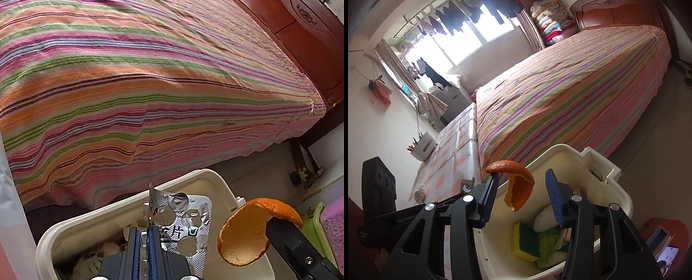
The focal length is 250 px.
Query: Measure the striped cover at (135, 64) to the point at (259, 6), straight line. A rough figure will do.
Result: 212cm
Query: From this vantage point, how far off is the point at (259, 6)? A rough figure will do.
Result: 193cm
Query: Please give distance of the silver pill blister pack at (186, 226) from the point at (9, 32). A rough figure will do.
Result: 29cm
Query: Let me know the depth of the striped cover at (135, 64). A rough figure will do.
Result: 32cm
